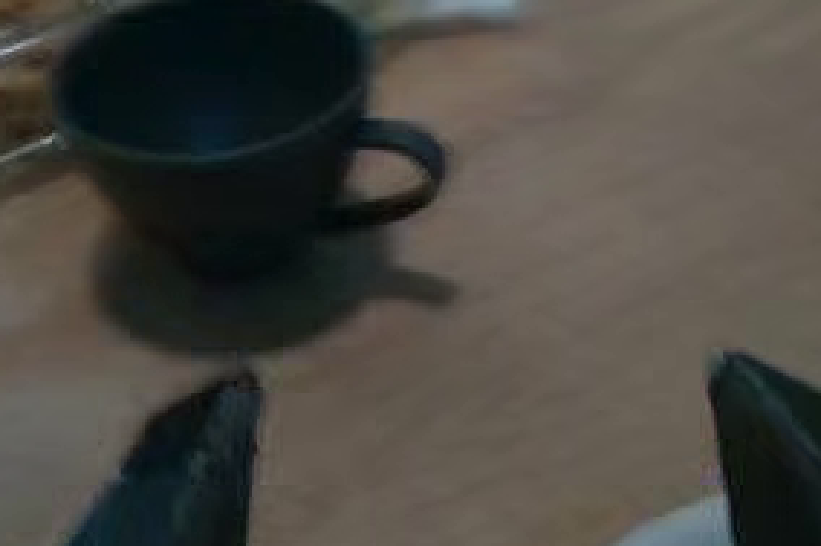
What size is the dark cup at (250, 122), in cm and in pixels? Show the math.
True size ≈ 9.2 cm
Edges: (121, 215), (364, 42)
Size in the image = √((364 - 121)² + (215 - 42)²) = 298 px
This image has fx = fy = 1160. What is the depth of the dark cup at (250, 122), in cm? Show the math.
Distance = focal length × true size / size in the image = 1160 × 9.2 / 298 = 35.8 cm
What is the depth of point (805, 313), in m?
0.357
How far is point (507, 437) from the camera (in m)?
0.326
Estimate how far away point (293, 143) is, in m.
0.325
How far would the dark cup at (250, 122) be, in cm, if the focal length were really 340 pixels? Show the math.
Distance = focal length × true size / size in the image = 340 × 9.2 / 298 = 10.5 cm
